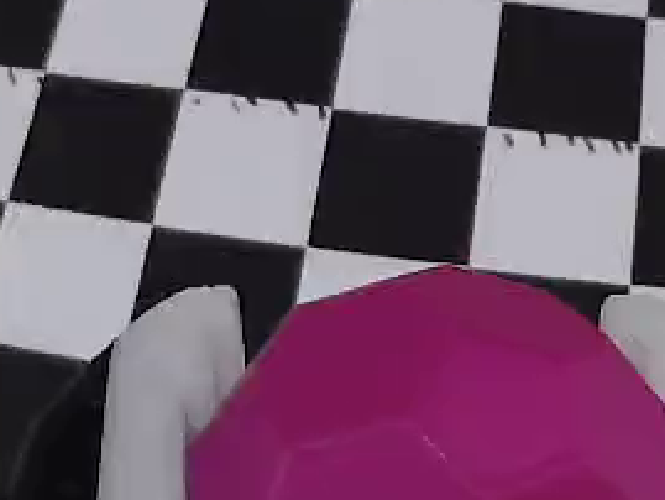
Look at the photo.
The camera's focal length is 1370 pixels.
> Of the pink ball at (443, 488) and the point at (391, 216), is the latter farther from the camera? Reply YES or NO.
YES.
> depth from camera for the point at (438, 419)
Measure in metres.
Looks like 0.085 m.
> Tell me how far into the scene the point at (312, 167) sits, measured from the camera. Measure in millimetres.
Around 172 mm.
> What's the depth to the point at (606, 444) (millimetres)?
Somewhere near 86 mm.
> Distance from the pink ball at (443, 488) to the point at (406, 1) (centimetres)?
Just about 11.1 cm.
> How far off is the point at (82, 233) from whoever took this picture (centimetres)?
17.0 cm.
